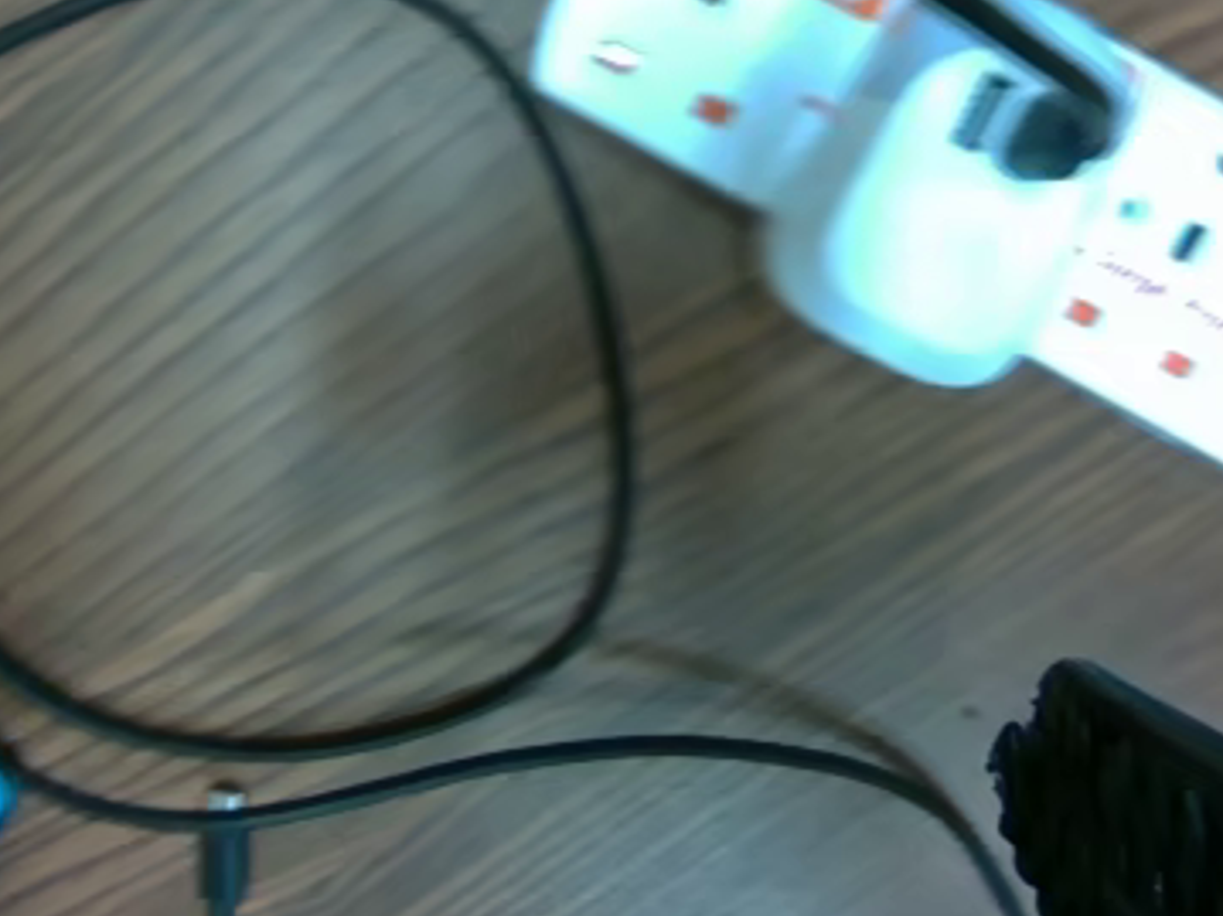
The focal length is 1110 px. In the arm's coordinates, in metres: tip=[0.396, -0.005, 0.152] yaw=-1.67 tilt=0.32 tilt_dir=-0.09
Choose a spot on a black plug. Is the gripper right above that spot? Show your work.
Black plug: at (223, 842)
Going straight down, the gripper lands at: (504, 389)
Offset right in the picture ≈ -0.067 m
Offset up in the picture ≈ -0.109 m
Picture right, in the arm's axes = (cos(yaw), sin(yaw)) = (cos(-1.67), sin(-1.67)) = (-0.099, -0.995)
Picture up, in the arm's axes = (-sin(yaw), cos(yaw)) = (0.995, -0.099)
Move = offset right · picture right + offset up · picture up = -0.067 · (-0.099, -0.995) + (-0.109) · (0.995, -0.099) = (-0.102, 0.077) m
New position = tip + move = (0.396, -0.005) + (-0.102, 0.077) = (0.294, 0.072) m
Length of the move = √((-0.102)² + 0.077²) = 0.128 m
Lined up (within 0.02 m)? 0.128 ≥ 0.02, so no
